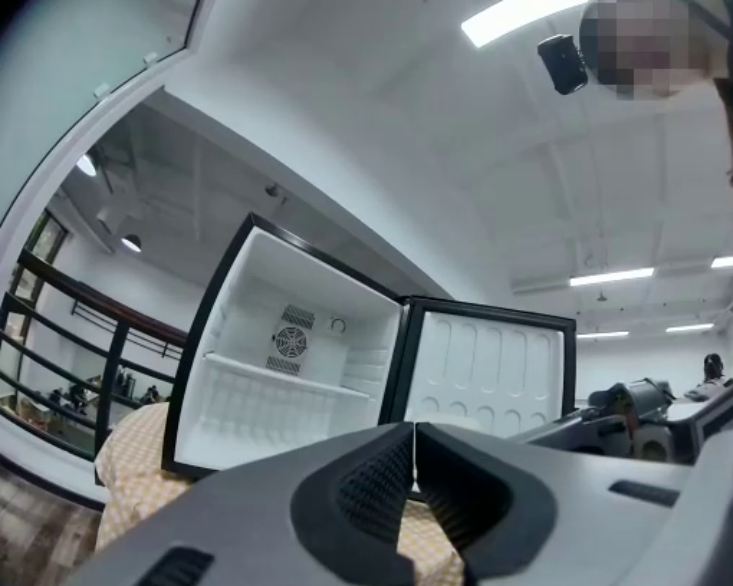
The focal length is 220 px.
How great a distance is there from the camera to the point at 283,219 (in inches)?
115.45

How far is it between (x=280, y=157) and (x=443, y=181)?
2.024 metres

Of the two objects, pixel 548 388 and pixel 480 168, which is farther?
pixel 480 168

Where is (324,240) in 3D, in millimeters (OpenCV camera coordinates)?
(-616, -757, 3165)

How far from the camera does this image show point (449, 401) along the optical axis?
39.5 centimetres

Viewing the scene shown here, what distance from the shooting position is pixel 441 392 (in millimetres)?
408

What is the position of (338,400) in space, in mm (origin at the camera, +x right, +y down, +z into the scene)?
(-89, 306, 586)

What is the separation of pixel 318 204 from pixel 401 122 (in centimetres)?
152.4

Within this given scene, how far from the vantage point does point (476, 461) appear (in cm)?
5.6

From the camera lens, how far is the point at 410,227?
203.5 cm

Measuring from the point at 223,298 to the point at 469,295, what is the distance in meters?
2.695

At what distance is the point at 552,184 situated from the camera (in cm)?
203.8

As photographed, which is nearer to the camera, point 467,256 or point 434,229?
point 434,229

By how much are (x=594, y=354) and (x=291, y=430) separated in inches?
268.86

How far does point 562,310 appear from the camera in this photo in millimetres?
3706

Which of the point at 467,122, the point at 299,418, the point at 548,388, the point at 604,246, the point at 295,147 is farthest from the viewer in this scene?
the point at 604,246

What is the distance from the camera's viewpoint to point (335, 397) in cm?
60.1

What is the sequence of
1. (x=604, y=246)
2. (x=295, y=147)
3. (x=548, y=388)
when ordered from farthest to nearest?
(x=604, y=246) > (x=295, y=147) > (x=548, y=388)

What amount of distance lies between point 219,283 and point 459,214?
9.677 ft

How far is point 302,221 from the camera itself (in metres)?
2.935

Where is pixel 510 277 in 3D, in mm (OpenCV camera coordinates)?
(2763, -356, 3638)

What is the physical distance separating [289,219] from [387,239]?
175.5cm

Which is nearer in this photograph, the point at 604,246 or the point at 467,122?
the point at 467,122
